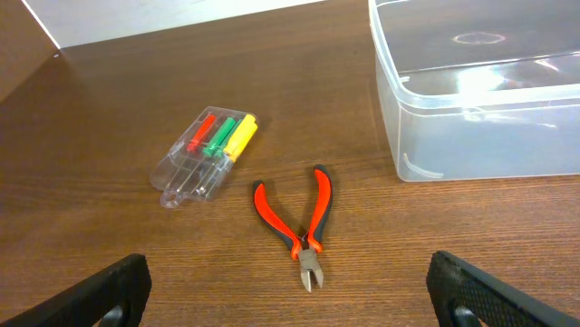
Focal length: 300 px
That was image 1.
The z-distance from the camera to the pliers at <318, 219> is 23.4 cm.
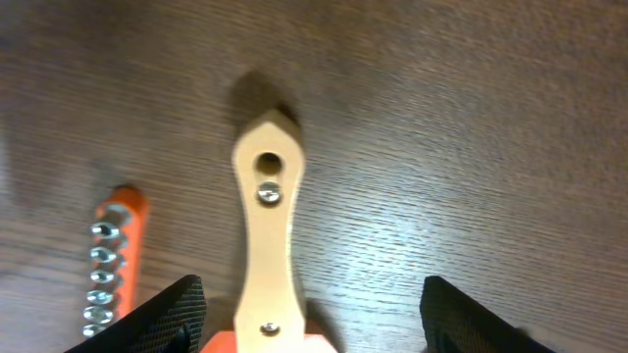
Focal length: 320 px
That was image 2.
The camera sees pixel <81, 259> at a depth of 15.5 cm.
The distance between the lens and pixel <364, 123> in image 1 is 30.9 cm.
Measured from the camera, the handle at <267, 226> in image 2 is 12.8 cm away.
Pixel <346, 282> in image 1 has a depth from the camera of 20.9 cm.
